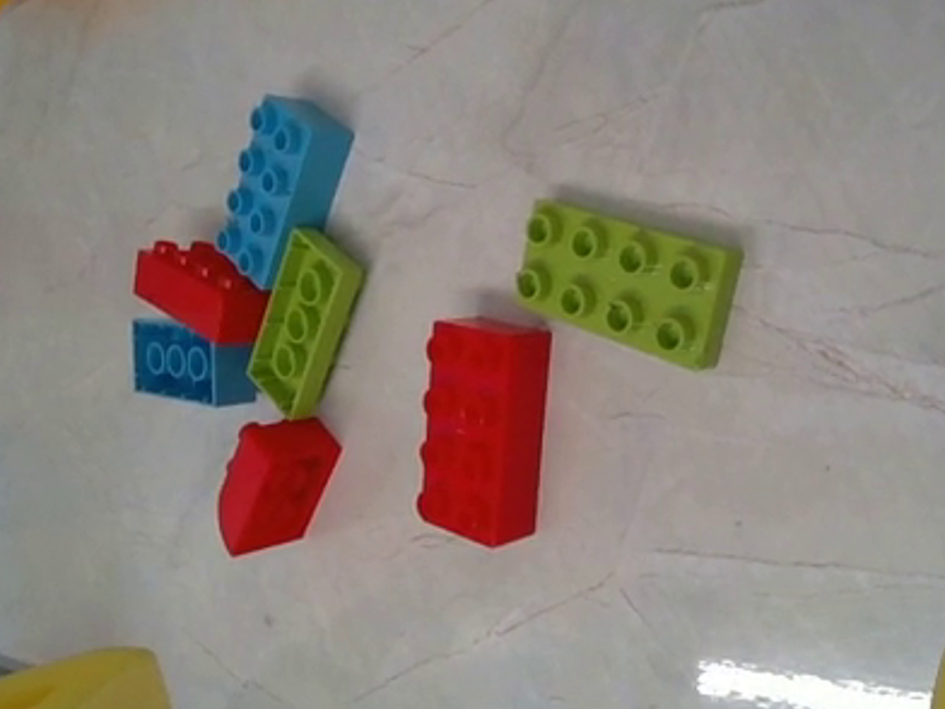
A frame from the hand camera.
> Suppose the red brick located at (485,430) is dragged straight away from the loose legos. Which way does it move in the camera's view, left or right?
right
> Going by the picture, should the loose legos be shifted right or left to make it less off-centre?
right
